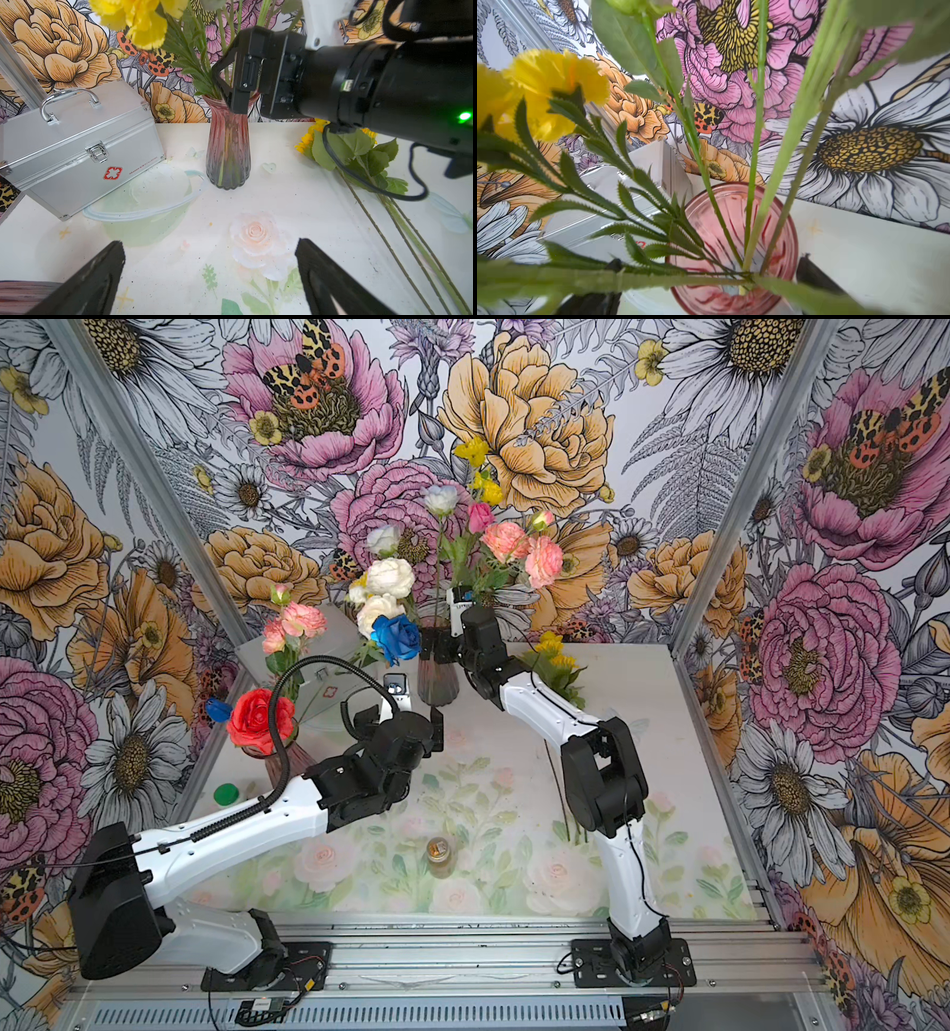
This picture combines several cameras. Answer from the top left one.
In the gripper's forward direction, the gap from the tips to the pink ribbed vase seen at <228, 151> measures 23 cm.
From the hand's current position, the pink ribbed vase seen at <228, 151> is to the right.
